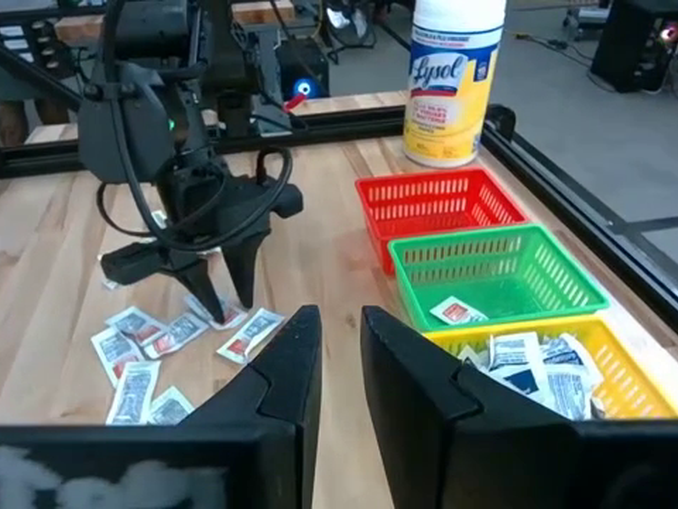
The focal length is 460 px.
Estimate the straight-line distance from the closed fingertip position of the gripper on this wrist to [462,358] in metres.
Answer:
0.263

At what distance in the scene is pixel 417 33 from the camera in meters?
0.571

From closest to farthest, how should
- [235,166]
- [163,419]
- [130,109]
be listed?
[130,109] → [163,419] → [235,166]

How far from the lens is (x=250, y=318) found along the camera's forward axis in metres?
0.431

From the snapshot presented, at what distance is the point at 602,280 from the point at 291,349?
1.577ft

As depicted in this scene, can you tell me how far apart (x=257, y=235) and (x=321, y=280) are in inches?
4.64

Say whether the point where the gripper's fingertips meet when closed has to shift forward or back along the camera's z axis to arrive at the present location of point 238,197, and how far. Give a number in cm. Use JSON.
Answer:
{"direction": "forward", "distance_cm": 26.1}

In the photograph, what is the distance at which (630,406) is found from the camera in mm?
327

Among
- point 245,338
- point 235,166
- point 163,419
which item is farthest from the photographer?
point 235,166

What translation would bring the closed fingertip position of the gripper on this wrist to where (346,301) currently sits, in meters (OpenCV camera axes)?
(0.004, 0.028, 0.342)

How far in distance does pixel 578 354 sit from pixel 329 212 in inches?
12.78

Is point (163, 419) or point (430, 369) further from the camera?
point (163, 419)

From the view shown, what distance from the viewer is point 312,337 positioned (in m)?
0.086

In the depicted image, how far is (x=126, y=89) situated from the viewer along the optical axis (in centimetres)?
28.7

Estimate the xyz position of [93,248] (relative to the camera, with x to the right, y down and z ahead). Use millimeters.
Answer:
(-286, -7, 515)

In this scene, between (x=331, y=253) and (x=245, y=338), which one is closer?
(x=245, y=338)

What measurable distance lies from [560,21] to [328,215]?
4.596 metres

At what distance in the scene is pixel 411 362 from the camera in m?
0.077

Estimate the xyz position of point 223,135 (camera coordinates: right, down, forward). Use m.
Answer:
(-0.173, -0.179, 0.678)

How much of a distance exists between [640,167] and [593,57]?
1343mm

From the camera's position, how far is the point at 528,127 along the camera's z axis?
2781 millimetres

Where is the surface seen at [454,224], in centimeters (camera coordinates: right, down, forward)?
(13.4, -3.6, 55.1)

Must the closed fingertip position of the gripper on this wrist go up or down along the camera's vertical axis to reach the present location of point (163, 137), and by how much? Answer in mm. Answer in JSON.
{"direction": "up", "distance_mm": 95}

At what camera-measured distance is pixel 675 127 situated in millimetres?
2770

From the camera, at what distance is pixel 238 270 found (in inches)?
16.66

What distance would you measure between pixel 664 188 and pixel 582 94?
47.96 inches
